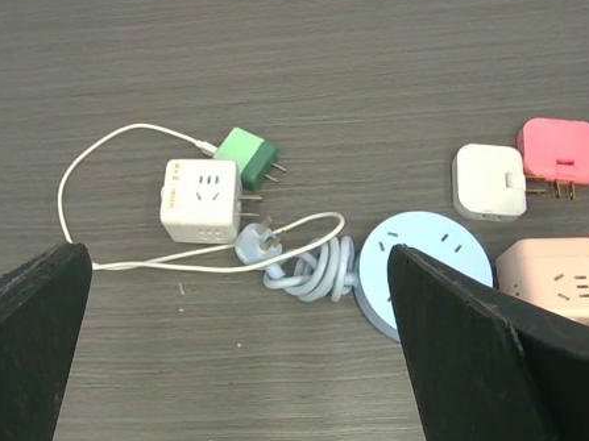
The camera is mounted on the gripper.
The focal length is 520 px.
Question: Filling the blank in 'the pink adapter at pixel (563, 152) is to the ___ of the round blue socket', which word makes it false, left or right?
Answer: Left

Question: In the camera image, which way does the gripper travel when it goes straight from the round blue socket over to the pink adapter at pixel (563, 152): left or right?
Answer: Right

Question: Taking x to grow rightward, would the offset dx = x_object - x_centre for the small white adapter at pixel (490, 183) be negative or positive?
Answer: Positive

